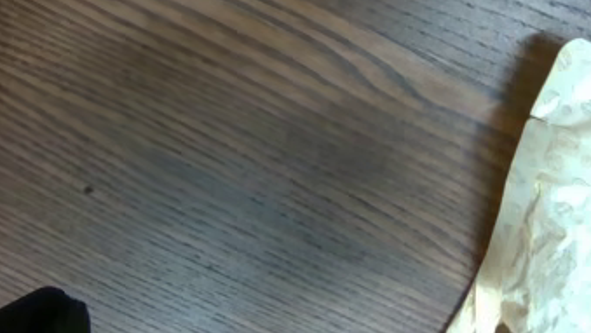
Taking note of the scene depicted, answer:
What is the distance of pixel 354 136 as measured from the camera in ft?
0.669

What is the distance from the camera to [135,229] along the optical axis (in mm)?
226

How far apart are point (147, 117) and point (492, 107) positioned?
0.409ft

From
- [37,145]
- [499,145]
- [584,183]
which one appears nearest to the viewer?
[584,183]

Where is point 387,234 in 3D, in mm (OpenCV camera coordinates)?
(35, 25, 213)

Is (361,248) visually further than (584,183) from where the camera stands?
Yes

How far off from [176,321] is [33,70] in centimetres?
11.0

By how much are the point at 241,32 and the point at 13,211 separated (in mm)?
114

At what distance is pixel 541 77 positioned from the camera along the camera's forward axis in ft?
0.622

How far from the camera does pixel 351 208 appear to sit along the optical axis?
0.694 ft

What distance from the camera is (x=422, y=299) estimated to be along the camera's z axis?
218mm

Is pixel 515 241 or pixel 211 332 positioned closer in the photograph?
pixel 515 241

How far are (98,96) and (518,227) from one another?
0.154m

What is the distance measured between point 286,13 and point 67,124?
0.092 meters

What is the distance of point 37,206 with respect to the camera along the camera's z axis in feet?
0.748

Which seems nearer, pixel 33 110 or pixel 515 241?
pixel 515 241

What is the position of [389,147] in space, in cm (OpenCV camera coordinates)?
(3.4, -0.7, 20.3)

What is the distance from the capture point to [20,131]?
220mm

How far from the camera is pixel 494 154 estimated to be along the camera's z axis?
0.199 m

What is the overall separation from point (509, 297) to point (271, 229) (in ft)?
0.292

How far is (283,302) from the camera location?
8.89 inches

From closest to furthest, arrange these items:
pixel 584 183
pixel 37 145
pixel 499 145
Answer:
pixel 584 183 < pixel 499 145 < pixel 37 145

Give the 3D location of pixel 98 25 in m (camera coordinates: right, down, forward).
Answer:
(-0.069, -0.050, 0.205)
